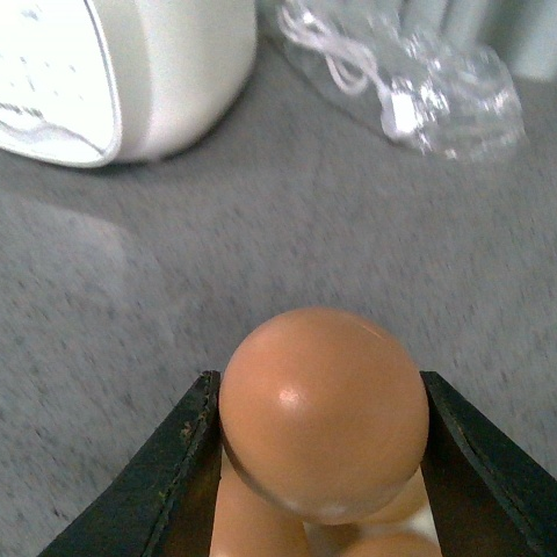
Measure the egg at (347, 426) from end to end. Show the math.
Actual size ≈ 4.0 cm
Edge pixels: (228, 362), (418, 464)
Apparent size = √((418 − 228)² + (464 − 362)²) = 216 px
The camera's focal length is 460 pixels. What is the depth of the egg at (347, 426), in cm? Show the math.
Distance from the camera = focal length × actual size ÷ apparent size = 460 × 4.0 ÷ 216 = 8.5 cm
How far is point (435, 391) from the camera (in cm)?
8.9
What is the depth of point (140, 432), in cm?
26.1
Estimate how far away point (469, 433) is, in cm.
7.8
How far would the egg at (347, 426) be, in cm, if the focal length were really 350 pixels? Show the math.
Distance from the camera = focal length × actual size ÷ apparent size = 350 × 4.0 ÷ 216 = 6.5 cm
